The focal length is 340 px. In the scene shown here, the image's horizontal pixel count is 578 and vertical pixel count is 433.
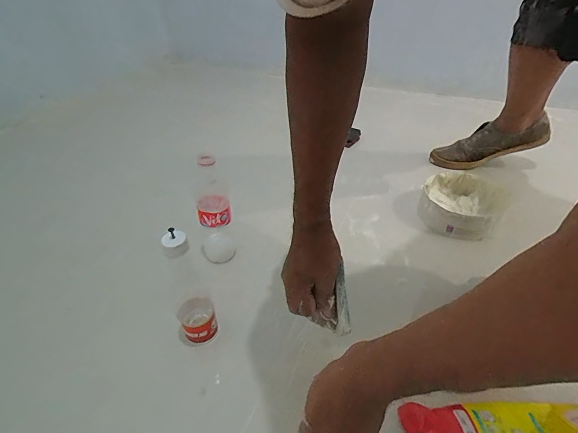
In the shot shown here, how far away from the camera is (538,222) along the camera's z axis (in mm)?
945

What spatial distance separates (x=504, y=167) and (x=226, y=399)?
957 millimetres

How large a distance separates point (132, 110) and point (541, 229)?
3.390 feet

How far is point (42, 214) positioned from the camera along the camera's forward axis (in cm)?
35.5

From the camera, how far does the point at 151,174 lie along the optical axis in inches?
20.33

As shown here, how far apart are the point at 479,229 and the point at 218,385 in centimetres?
58.9

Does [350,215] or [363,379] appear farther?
[350,215]

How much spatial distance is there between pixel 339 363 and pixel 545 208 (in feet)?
3.018

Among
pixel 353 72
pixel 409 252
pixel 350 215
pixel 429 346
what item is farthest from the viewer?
pixel 350 215

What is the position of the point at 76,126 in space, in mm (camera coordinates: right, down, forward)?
(-213, -91, 346)

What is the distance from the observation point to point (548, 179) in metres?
0.954

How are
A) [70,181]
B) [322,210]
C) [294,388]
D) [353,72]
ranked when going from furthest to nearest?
[294,388], [322,210], [353,72], [70,181]

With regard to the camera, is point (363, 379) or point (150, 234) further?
point (150, 234)

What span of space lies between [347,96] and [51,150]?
1.061 feet

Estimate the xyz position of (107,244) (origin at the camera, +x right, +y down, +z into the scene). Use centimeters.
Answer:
(-24.5, 3.8, 46.5)

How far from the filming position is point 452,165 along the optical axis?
980 millimetres

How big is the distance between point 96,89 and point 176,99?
177mm

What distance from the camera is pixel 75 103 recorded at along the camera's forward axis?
328 millimetres

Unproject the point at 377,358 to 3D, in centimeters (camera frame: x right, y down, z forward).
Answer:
(7.5, 12.1, 29.3)

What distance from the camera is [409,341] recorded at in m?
0.283

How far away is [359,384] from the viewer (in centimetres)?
29.0

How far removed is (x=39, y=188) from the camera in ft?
1.091

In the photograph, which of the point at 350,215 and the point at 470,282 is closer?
the point at 470,282
